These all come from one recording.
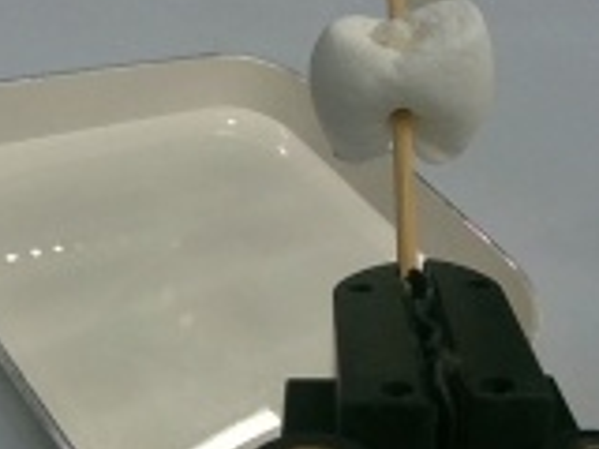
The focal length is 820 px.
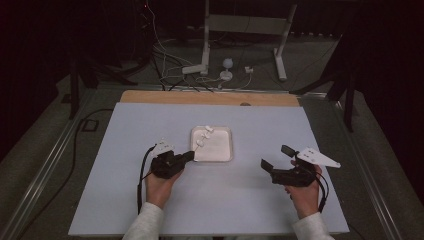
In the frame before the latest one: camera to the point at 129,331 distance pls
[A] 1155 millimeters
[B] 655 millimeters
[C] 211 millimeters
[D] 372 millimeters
[C]

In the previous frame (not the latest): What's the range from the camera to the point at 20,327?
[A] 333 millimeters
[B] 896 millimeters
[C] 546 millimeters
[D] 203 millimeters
[D]

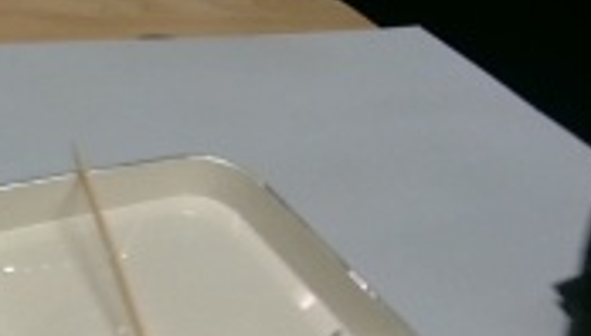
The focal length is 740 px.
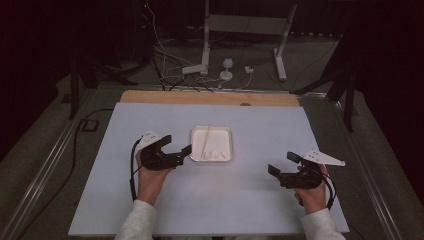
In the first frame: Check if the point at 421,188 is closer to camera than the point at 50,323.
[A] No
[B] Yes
[A]

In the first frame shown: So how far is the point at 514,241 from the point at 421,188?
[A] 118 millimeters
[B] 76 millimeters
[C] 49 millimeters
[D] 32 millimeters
[C]

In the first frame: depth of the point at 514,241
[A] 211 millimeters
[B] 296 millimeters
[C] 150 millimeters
[B]

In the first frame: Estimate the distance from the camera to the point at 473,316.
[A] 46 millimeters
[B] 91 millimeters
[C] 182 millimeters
[B]

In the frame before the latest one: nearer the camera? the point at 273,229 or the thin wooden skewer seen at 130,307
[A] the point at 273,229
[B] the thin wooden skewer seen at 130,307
[B]

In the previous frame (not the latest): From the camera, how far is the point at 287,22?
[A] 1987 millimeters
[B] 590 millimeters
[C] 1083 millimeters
[B]

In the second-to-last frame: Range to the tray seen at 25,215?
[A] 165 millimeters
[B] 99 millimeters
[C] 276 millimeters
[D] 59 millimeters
[C]

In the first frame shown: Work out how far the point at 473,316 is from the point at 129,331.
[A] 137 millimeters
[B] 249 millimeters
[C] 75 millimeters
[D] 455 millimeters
[A]

